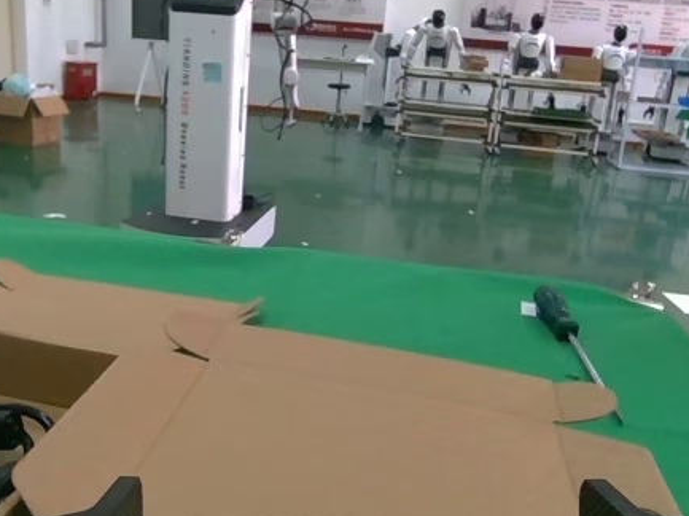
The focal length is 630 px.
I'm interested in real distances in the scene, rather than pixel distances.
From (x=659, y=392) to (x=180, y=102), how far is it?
2.199m

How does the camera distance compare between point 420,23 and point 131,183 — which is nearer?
point 131,183

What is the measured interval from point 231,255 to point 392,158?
4819 mm

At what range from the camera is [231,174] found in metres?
2.532

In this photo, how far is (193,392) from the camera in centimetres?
42.9

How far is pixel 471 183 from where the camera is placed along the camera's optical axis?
4900 mm

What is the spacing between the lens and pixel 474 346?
0.619m

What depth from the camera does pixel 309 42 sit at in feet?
21.221

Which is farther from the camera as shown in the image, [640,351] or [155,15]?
[155,15]

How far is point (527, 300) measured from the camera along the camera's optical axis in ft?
2.433

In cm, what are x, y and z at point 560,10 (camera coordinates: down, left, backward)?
(-243.4, -212.2, -611.5)

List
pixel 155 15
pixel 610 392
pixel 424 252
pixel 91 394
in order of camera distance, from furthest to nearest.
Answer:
pixel 155 15
pixel 424 252
pixel 610 392
pixel 91 394

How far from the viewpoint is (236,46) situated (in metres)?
2.366

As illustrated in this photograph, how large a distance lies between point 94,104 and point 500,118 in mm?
4383

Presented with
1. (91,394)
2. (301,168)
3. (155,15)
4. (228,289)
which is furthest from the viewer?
(155,15)

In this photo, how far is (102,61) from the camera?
681.1 centimetres

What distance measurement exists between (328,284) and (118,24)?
696.0cm

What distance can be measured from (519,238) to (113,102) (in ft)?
16.752

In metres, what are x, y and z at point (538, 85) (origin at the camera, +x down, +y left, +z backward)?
(-1.595, -1.785, -5.772)

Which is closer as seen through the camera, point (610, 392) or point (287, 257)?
point (610, 392)

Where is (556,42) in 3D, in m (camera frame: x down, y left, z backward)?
(-2.137, -2.090, -6.177)

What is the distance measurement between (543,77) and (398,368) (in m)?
5.850

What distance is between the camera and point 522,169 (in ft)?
18.110
